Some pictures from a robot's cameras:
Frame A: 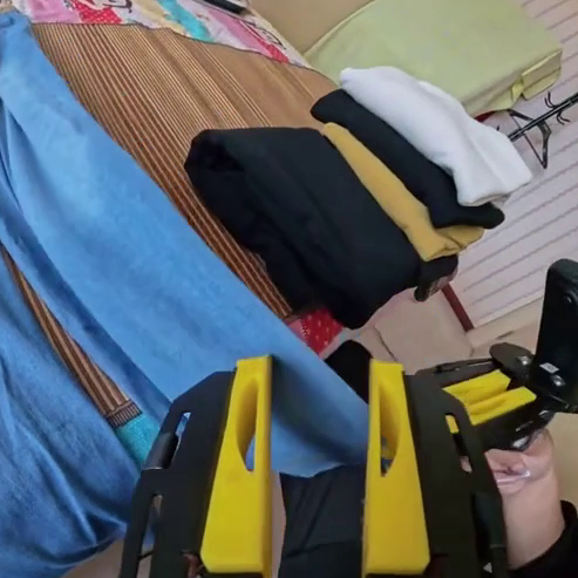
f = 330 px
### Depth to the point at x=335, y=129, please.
The point at x=335, y=129 sits 66.5 cm from the camera.

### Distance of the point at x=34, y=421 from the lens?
From where the picture was taken, the point at x=34, y=421 is about 22.9 cm away.

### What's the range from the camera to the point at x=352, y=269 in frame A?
Looking through the camera, the point at x=352, y=269 in frame A is about 48.0 cm away.

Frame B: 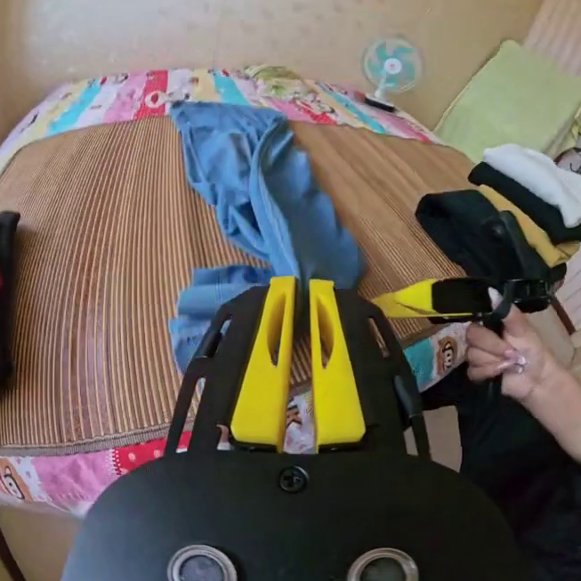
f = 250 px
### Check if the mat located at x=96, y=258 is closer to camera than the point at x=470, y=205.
yes

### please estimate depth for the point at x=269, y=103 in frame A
Relative to the camera, the point at x=269, y=103 in frame A sits at a depth of 84.8 cm.

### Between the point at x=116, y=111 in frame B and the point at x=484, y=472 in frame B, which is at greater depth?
Of the pair the point at x=116, y=111 in frame B and the point at x=484, y=472 in frame B, the one farther out is the point at x=116, y=111 in frame B.

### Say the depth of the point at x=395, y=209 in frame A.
The point at x=395, y=209 in frame A has a depth from the camera of 59.7 cm.

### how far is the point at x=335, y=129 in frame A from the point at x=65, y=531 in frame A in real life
The estimated distance from the point at x=335, y=129 in frame A to the point at x=65, y=531 in frame A is 76.9 cm.

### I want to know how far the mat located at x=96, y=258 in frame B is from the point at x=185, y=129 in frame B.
Measured point to point, the mat located at x=96, y=258 in frame B and the point at x=185, y=129 in frame B are 51.9 cm apart.

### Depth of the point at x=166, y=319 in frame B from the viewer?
The depth of the point at x=166, y=319 in frame B is 34.8 cm.

